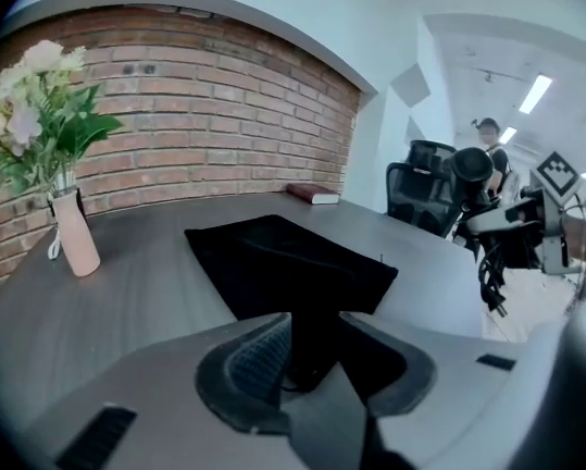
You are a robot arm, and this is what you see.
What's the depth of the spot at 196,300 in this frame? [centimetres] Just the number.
18.7
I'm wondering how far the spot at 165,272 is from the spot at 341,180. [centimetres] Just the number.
105.3
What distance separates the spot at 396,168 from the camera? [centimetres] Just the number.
80.7
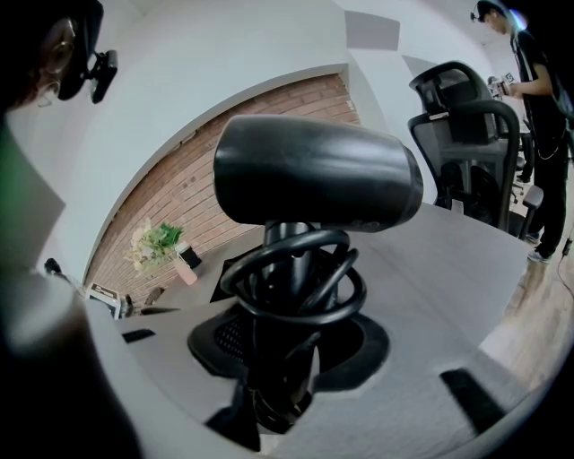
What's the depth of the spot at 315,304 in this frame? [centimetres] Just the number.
6.3
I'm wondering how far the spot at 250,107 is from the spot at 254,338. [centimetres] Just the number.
90.0
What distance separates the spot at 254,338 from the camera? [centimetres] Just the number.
7.1
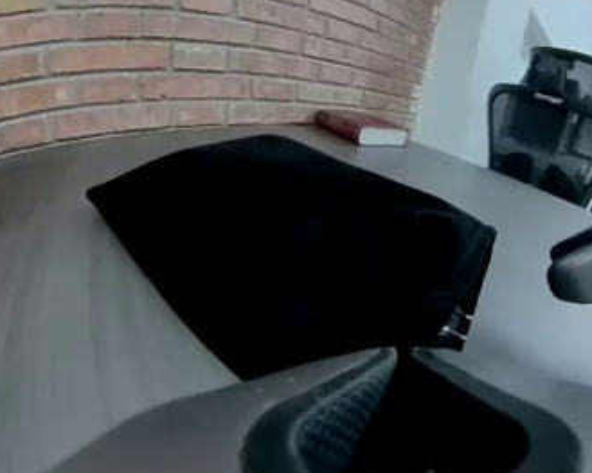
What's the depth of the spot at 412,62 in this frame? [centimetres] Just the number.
77.5
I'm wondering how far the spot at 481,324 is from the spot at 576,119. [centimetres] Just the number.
81.9
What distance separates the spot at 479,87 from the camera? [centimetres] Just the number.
72.8
